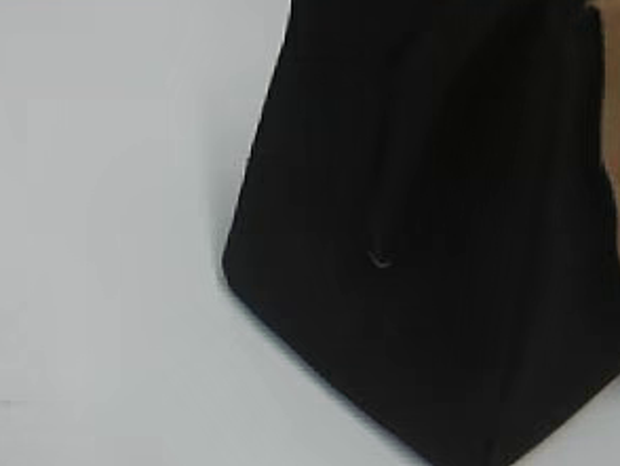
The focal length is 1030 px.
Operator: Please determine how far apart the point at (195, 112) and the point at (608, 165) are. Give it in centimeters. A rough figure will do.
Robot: 30 cm
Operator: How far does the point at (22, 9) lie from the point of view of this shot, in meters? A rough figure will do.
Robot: 0.62 m
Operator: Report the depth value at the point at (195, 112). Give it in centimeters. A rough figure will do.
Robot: 57 cm
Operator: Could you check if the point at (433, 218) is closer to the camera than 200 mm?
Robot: no
